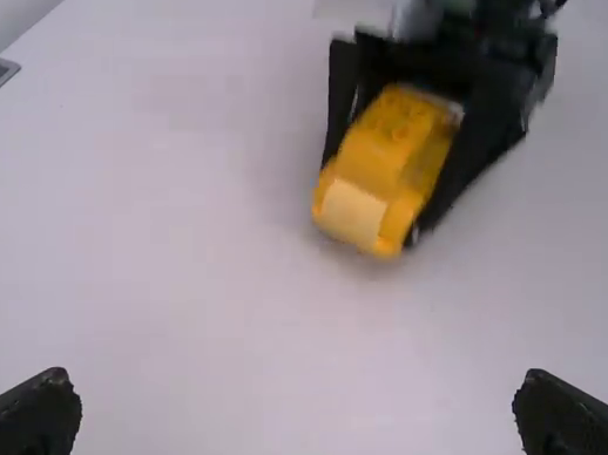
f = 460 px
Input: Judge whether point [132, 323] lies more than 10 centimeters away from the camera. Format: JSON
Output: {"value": true}
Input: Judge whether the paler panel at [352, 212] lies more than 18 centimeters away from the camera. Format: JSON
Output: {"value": true}
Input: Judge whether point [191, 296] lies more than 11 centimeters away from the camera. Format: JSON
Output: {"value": true}
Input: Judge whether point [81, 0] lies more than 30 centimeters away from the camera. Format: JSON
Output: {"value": true}
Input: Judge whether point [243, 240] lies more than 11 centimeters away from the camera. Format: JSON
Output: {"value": true}
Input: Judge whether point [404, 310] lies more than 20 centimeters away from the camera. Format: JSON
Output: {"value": true}
